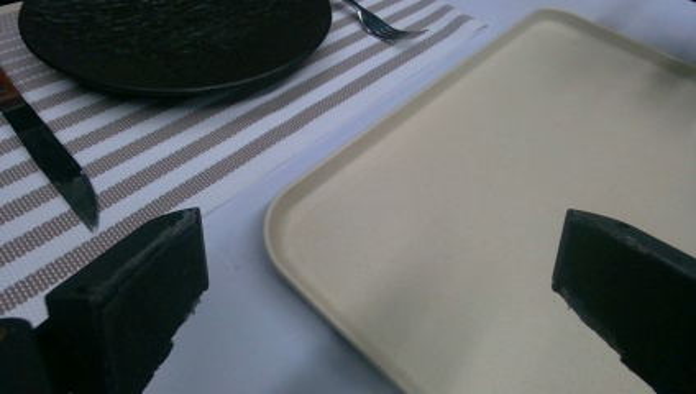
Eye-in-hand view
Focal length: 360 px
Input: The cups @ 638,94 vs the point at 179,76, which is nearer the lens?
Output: Not in view
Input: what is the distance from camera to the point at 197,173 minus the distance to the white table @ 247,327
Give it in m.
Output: 0.046 m
